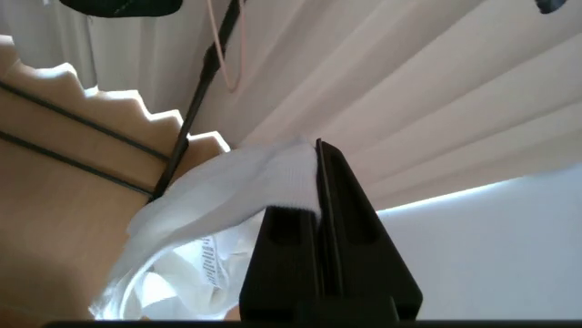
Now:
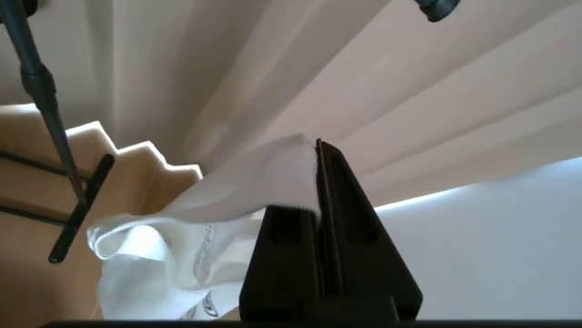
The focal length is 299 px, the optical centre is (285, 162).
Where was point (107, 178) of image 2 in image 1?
[183, 157]
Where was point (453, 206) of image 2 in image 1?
[498, 191]
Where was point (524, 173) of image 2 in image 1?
[568, 159]
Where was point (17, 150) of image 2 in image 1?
[114, 129]
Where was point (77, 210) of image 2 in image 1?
[160, 183]
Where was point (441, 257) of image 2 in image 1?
[487, 235]
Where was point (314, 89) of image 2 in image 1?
[389, 79]
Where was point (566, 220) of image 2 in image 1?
out of view
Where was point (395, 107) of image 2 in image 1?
[457, 95]
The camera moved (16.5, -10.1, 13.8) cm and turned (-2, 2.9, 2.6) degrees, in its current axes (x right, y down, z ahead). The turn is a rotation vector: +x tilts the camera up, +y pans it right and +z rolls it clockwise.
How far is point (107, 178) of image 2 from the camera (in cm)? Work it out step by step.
Match in image 1: (183, 157)
Lens distortion: small
Corrected for the turn = (183, 157) rotated by (2, -2.9, -2.6) degrees = (165, 151)
Shift in x = 165 − 107 = 58 px
Pixels from centre = 165 − 285 = -120 px
Depth = (focal length × move right − pixels from centre × move ahead) / shift = (299 × 16.5 − (-120) × 13.8) / 58 = (4933.5 − (-1656)) / 58 = 6589.5 / 58 = 113.6 cm
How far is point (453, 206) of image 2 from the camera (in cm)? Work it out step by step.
Match in image 1: (498, 191)
Lens distortion: small
Corrected for the turn = (498, 191) rotated by (2, -2.9, -2.6) degrees = (476, 171)
Shift in y = 171 − 206 = -35 px
Pixels from centre = 171 − 162 = 9 px
Depth = (focal length × move down − pixels from centre × move ahead) / shift = (299 × (-10.1) − 9 × 13.8) / (-35) = (-3019.9 − 124.2) / (-35) = -3144.1 / (-35) = 89.8 cm
